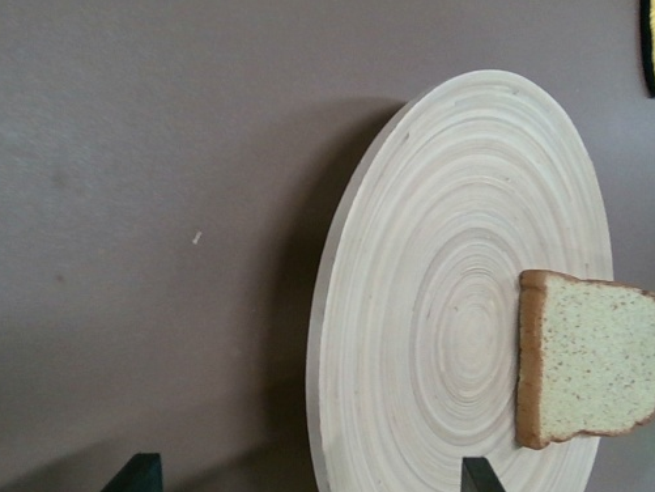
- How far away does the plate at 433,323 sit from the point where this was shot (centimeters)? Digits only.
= 28.0
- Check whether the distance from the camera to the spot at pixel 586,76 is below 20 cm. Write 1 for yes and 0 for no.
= 0
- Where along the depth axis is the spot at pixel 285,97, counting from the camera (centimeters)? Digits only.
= 23.6
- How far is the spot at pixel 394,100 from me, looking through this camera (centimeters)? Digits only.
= 28.6
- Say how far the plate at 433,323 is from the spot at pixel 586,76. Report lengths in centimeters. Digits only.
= 31.3
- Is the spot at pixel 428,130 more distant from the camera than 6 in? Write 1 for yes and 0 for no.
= 1
